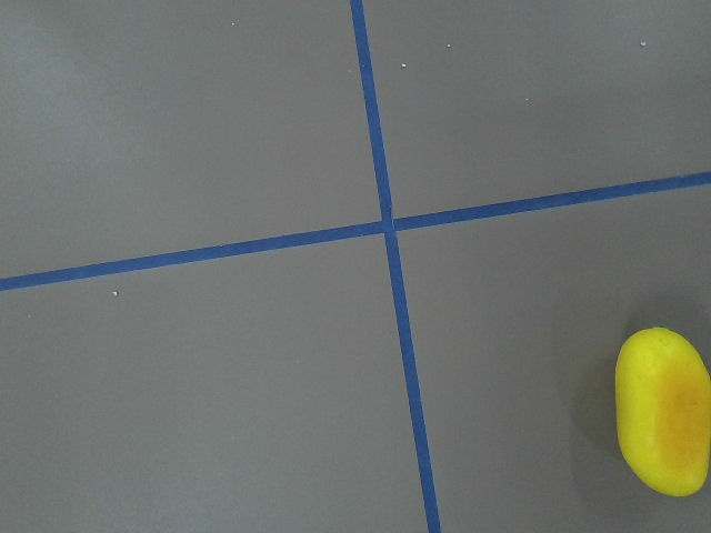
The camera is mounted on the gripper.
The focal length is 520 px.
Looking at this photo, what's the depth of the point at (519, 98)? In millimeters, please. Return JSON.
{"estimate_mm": 420}
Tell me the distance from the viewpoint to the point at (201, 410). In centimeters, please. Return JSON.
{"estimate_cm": 43.0}
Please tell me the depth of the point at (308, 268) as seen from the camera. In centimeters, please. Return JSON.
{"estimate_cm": 42.7}
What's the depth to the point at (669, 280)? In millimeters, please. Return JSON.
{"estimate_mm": 411}
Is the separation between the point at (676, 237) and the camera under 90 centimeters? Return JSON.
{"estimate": true}
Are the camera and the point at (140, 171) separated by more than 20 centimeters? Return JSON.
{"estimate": true}
